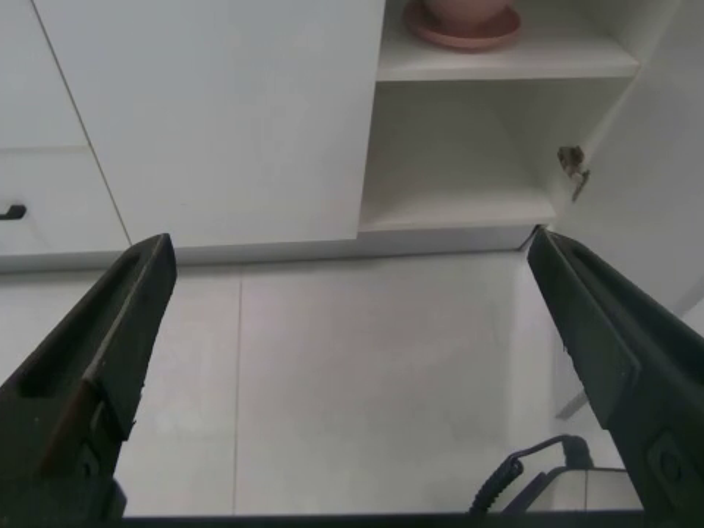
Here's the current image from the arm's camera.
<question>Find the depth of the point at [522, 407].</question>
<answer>about 80.4 cm</answer>
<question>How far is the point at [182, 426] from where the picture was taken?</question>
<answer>about 72.0 cm</answer>
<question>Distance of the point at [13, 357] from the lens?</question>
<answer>about 76.0 cm</answer>
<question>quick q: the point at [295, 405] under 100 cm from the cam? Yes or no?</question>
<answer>yes</answer>
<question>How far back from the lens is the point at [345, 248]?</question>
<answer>about 95.0 cm</answer>
